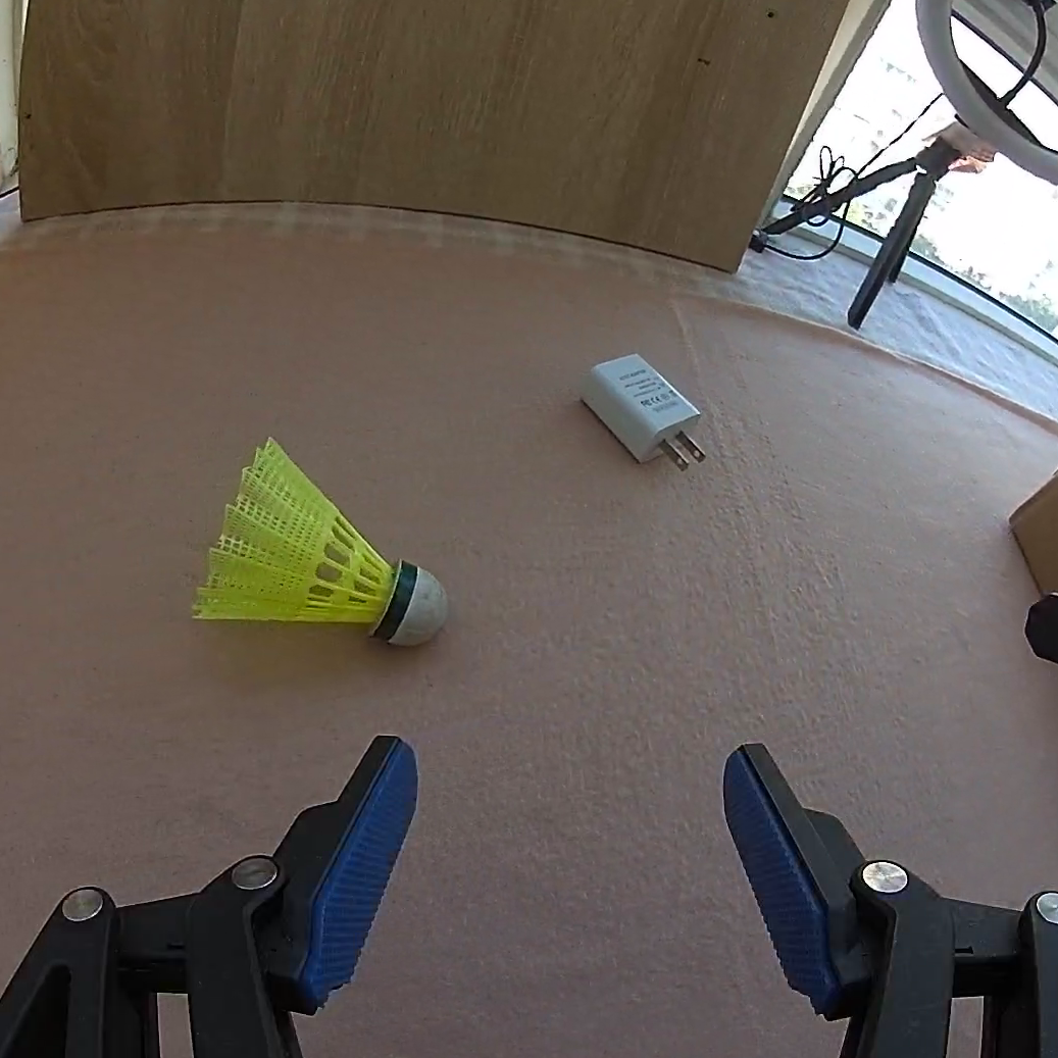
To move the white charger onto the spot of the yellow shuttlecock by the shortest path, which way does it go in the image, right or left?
left
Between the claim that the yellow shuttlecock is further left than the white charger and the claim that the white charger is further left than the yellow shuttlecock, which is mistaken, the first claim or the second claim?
the second claim
